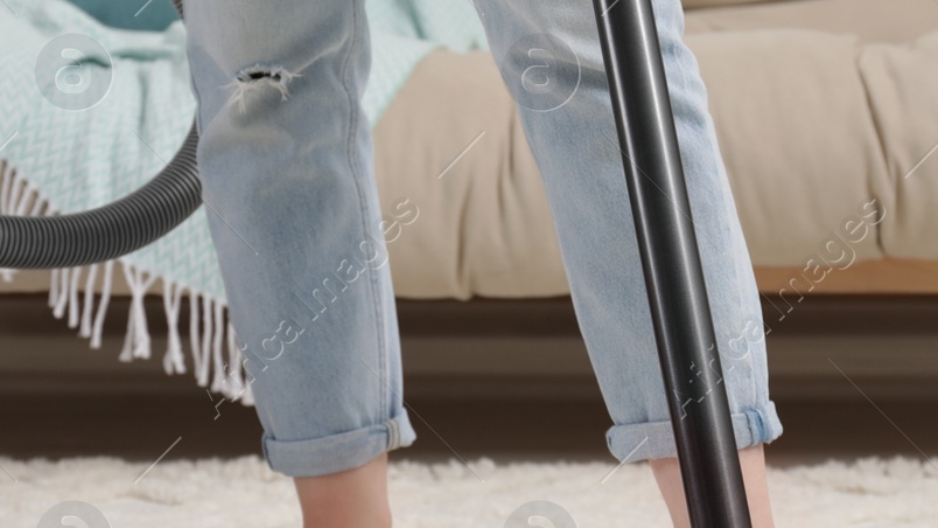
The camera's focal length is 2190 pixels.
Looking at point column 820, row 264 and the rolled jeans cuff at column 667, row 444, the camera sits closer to the rolled jeans cuff at column 667, row 444.
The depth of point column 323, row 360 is 1.52 m.
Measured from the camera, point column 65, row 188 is 1.96 m away.
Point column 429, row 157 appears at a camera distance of 1.99 m.
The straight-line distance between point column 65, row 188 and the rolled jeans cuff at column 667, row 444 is 0.79 m.
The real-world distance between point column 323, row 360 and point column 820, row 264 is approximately 0.65 m.
